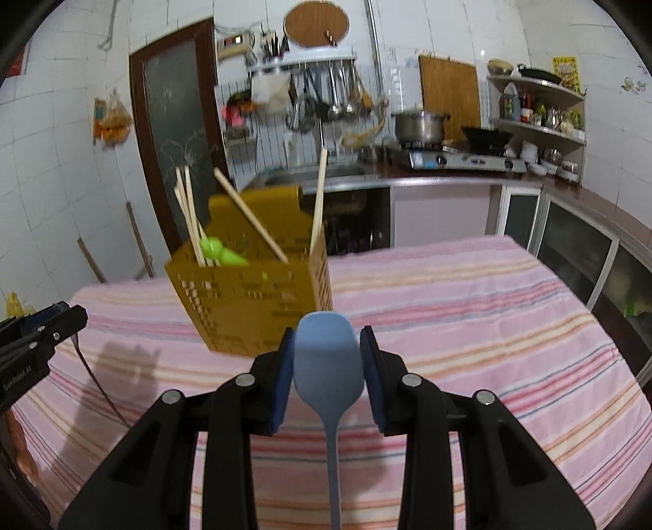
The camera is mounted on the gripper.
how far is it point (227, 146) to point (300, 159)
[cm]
45.7 cm.
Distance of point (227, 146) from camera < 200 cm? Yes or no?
Yes.
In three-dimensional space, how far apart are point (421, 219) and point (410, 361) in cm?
92.7 cm.
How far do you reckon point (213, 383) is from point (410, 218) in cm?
99.4 cm.
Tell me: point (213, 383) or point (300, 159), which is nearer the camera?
Point (213, 383).
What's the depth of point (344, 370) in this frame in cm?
10.0 cm.
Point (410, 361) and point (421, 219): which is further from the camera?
Point (421, 219).
